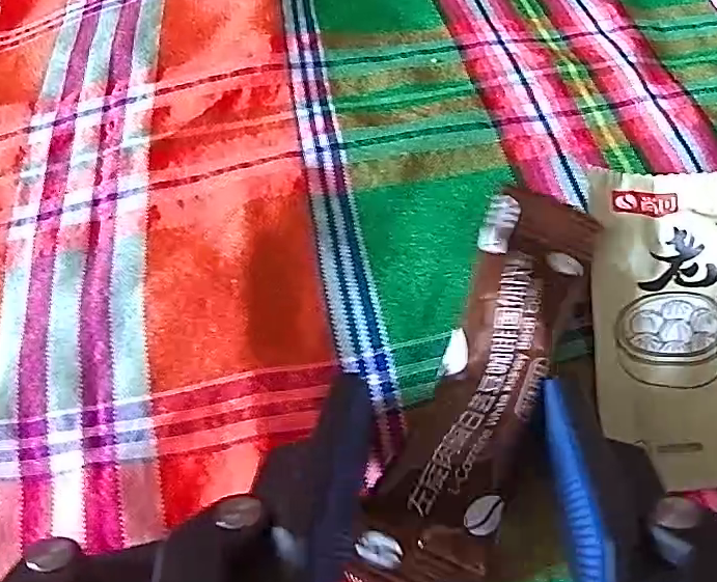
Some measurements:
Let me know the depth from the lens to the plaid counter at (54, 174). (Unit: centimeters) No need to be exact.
17 centimeters or so.
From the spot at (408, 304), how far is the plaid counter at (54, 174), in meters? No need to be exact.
The distance is about 0.11 meters.
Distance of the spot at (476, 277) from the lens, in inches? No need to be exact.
That's 5 inches.
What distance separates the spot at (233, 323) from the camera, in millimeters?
I'd estimate 137 millimeters.
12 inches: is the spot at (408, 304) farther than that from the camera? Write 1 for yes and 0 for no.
0
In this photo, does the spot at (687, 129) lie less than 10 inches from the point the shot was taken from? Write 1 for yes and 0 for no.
1
